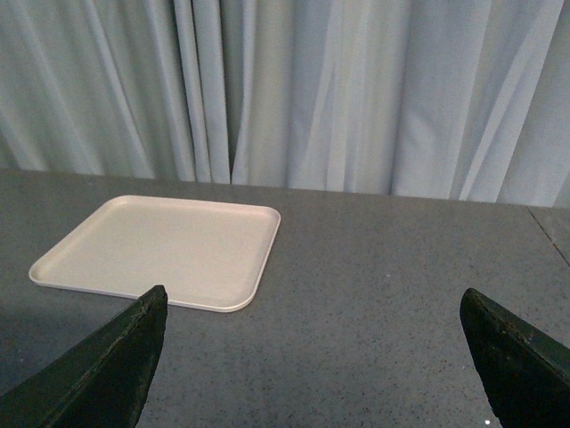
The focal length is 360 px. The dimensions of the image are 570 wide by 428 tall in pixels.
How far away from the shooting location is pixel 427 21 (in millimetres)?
473

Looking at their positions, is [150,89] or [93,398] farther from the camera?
[150,89]

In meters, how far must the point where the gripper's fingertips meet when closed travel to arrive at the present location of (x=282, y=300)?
0.340

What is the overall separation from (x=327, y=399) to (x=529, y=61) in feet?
1.607

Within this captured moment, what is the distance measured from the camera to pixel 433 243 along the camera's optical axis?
0.525 metres

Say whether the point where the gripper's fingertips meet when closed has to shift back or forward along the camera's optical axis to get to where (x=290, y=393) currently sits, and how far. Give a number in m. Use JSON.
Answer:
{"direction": "forward", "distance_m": 0.229}

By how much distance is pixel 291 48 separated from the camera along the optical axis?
1.774 feet

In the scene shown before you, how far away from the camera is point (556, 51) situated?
46.5 centimetres

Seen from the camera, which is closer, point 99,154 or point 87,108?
point 87,108

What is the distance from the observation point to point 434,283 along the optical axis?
45.1 centimetres

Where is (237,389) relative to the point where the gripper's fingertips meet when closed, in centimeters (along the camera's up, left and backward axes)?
(-13.9, 5.3, -23.3)

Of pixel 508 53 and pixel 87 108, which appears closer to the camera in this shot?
pixel 508 53

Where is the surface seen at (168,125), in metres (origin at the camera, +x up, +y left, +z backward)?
(0.172, 0.216, -0.655)

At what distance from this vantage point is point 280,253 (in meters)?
0.509

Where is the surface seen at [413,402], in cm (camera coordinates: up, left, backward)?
(-16.8, -11.7, -32.1)

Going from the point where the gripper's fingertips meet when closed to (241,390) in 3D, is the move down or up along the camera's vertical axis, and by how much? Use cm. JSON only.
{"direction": "down", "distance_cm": 14.0}

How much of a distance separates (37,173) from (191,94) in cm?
42.8

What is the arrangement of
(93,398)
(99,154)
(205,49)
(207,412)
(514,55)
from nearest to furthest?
(93,398) < (207,412) < (514,55) < (205,49) < (99,154)

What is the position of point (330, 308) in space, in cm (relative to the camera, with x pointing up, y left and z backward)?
(-10.6, -5.4, -41.9)

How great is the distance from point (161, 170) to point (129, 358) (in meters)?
0.700

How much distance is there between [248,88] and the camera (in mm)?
566

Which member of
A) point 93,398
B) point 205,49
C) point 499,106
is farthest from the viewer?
point 205,49

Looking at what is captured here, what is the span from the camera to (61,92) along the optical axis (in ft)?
2.132

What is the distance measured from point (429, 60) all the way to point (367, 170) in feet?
0.678

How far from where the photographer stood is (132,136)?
67.6 centimetres

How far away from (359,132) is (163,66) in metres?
0.340

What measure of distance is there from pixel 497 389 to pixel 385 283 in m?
0.380
